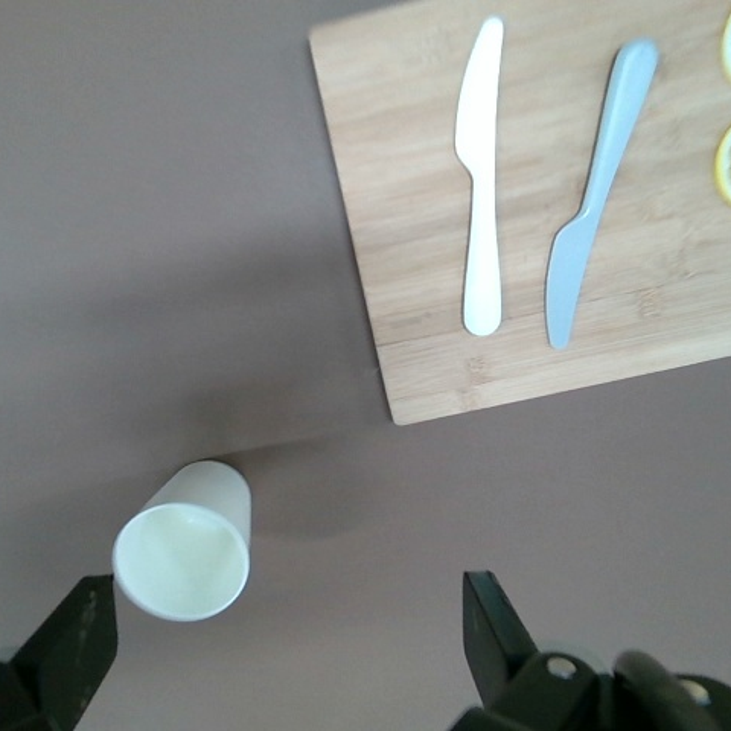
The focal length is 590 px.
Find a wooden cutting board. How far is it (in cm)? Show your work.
Position in the image: (695, 280)
Edges: (350, 226), (715, 148)
Size in the image = sqrt((715 - 350)**2 + (226 - 148)**2) = 373 px
Physical size ~ 21.4 cm
Depth = focal length * physical size / size in the image = 590 * 21.4 / 373 = 33.8 cm
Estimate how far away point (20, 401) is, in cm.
39.6
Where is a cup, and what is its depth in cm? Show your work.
Position in the image: (180, 559)
Edges: (149, 501), (239, 591)
Size in the image = sqrt((239 - 149)**2 + (591 - 501)**2) = 127 px
Physical size ~ 7.6 cm
Depth = focal length * physical size / size in the image = 590 * 7.6 / 127 = 35.3 cm
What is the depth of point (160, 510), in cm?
39.6
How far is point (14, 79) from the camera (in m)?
0.34
